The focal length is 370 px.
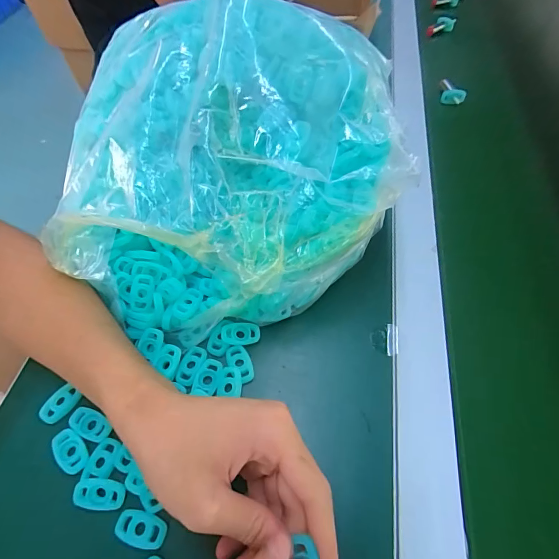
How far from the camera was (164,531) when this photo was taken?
9.15 inches

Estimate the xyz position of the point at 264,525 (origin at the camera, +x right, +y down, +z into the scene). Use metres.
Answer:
(-0.008, 0.132, 0.196)

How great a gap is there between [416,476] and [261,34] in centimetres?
44.1

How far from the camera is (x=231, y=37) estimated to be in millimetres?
330

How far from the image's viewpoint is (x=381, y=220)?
0.328m

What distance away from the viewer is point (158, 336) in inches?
11.65

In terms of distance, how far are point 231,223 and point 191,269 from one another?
0.312 ft

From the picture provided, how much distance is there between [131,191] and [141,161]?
0.023 metres

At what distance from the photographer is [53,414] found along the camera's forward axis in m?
0.276

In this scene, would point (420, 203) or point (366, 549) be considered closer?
point (366, 549)

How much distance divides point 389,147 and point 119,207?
0.213 meters

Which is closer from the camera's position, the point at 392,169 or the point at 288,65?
the point at 392,169

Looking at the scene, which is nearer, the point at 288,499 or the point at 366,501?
the point at 288,499

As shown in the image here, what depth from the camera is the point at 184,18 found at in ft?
1.179

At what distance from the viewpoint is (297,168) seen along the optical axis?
0.276m

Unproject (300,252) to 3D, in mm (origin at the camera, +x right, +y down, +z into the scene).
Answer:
(15, -20, 268)

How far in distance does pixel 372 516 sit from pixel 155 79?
42.6 cm

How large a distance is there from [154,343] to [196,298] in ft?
0.161

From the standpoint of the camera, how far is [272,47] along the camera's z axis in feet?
1.113

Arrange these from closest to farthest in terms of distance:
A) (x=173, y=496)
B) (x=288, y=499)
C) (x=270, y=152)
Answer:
(x=173, y=496)
(x=288, y=499)
(x=270, y=152)

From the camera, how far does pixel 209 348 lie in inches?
11.92

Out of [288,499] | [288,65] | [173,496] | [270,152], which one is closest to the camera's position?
[173,496]

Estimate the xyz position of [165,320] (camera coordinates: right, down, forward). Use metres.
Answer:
(-0.093, 0.034, 0.301)
